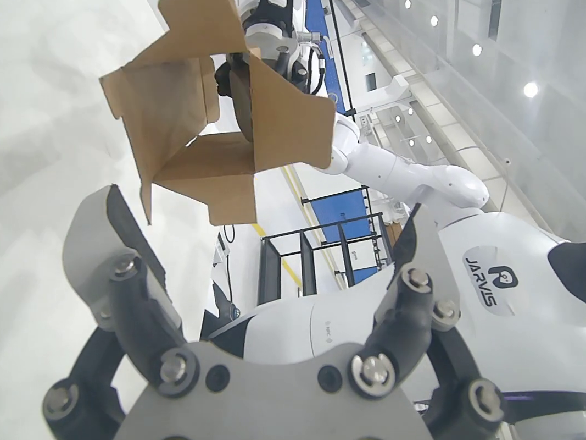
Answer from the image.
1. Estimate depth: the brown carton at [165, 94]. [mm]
I'd say 180 mm.
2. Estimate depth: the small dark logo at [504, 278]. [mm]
I'd say 335 mm.
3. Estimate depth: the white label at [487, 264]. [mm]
I'd say 356 mm.
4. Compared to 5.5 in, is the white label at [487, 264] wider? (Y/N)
N
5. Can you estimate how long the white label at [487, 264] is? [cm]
Best guess, 9.6 cm.
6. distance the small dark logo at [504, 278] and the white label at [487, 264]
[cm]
approx 2.7 cm
